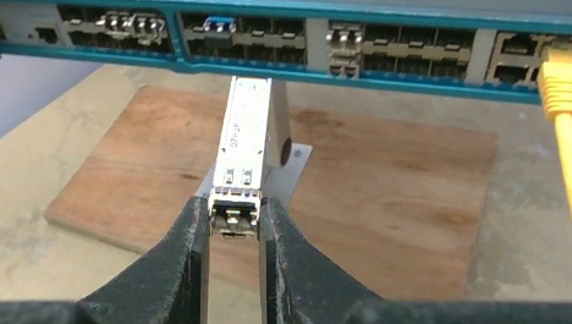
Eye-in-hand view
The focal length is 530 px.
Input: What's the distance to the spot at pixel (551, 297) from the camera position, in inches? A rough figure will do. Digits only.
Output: 17
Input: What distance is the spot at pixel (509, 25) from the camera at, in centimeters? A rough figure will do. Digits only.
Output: 20
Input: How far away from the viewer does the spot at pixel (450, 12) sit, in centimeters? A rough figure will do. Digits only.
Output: 21
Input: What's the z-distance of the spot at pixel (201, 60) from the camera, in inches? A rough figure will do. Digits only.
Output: 10
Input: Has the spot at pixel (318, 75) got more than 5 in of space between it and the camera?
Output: Yep.
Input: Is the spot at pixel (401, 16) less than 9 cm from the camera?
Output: Nope.
